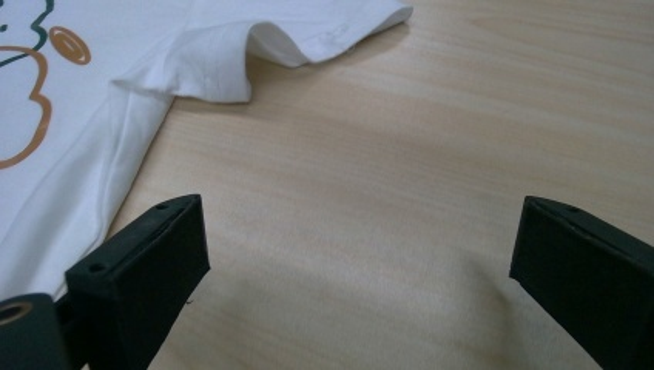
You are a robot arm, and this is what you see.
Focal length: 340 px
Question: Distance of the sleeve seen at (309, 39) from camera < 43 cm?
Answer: yep

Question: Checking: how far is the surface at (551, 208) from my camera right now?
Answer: Maybe 7.6 cm.

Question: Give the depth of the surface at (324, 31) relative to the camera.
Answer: It's about 17.7 cm away.

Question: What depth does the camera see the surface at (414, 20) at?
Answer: The camera is 18.1 cm from the surface at (414, 20).

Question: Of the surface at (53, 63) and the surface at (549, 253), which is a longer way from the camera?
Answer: I think the surface at (53, 63).

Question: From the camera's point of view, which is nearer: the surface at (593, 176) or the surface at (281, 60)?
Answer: It's the surface at (593, 176).

